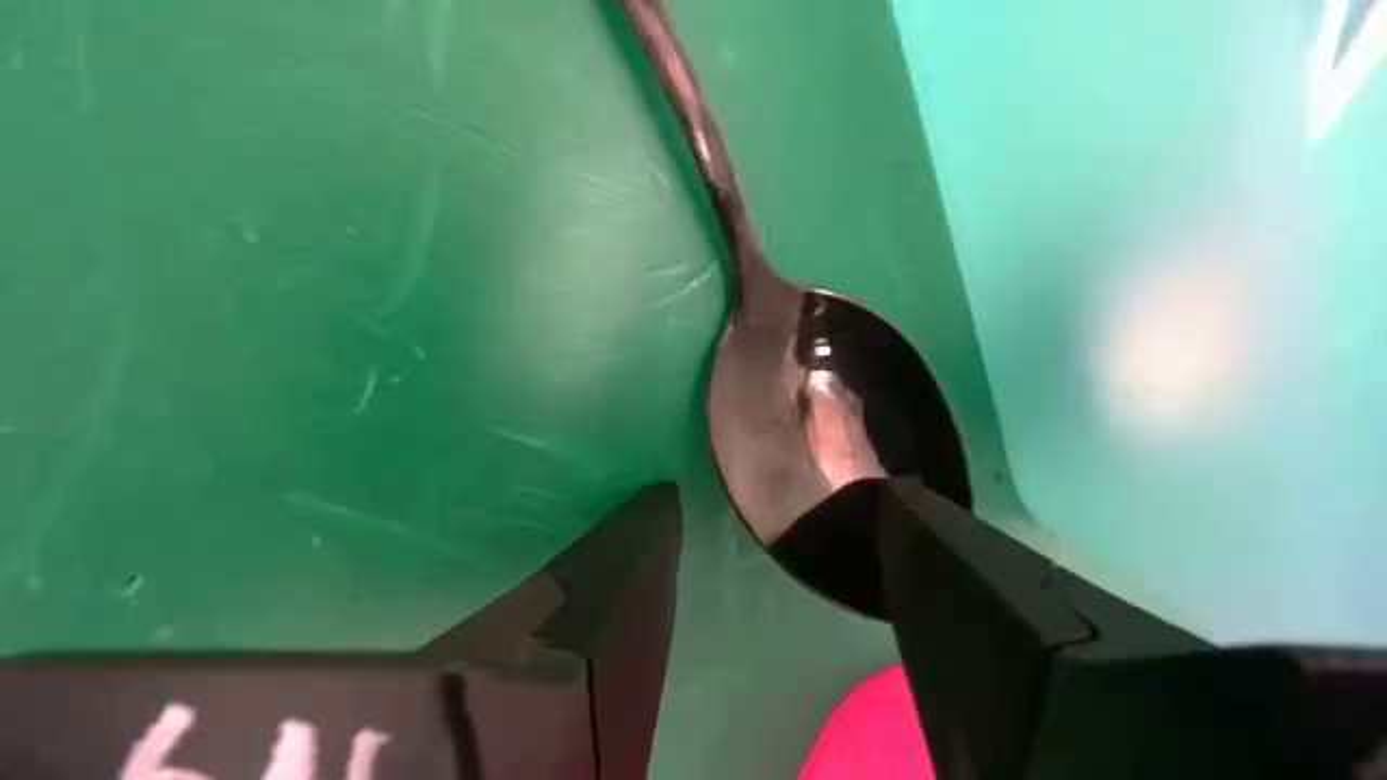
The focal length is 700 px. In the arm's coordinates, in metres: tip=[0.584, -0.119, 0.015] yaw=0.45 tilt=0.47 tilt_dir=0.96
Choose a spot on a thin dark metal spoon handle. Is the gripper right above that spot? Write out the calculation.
Thin dark metal spoon handle: at (716, 159)
Going straight down, the gripper lands at: (769, 512)
Gap right in the picture ≈ -0.009 m
Gap up in the picture ≈ 0.052 m
Picture right, in the arm's axes = (cos(yaw), sin(yaw)) = (cos(0.45), sin(0.45)) = (0.900, 0.435)
Picture up, in the arm's axes = (-sin(yaw), cos(yaw)) = (-0.435, 0.900)
Move = gap right × picture right + gap up × picture up = -0.009 × (0.900, 0.435) + 0.052 × (-0.435, 0.900) = (-0.031, 0.043) m
Goal = tip + move = (0.584, -0.119) + (-0.031, 0.043) = (0.553, -0.076) m
Length of the move = √((-0.031)² + 0.043²) = 0.053 m
Lined up (within 0.02 m)? 0.053 ≥ 0.02, so no
